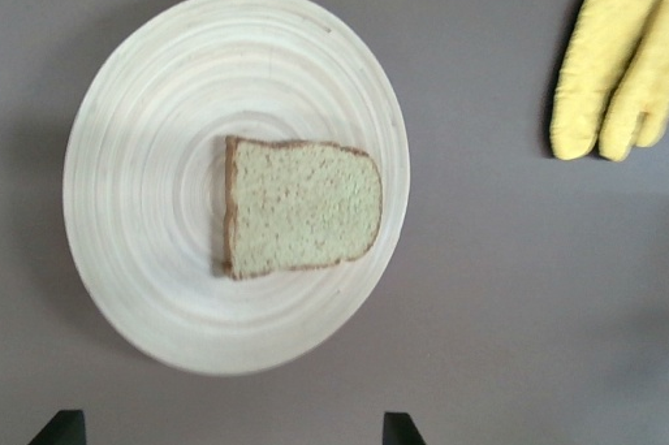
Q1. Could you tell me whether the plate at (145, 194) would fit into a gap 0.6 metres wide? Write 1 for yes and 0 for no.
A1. 1

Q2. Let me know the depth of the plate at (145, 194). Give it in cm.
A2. 38.6

